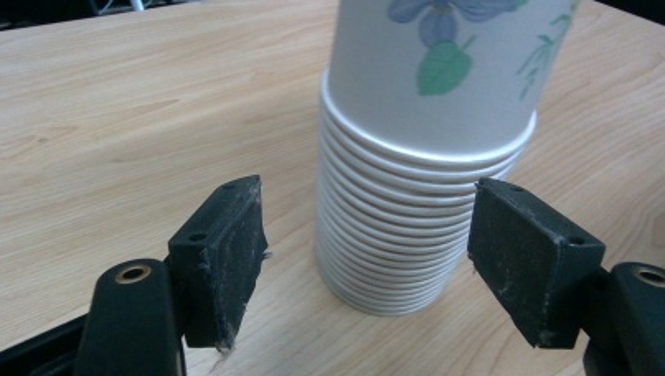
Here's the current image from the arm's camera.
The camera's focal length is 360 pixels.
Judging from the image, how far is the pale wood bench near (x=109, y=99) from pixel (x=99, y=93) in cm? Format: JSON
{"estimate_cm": 1.4}
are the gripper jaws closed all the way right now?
No, the jaws are open with a gap between them.
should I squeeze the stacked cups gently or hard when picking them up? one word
Gently
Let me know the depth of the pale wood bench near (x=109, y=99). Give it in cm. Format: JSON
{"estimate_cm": 28.0}
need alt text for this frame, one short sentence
Open black gripper jaws near an upside-down stack of white floral cups on a wood-grain surface.
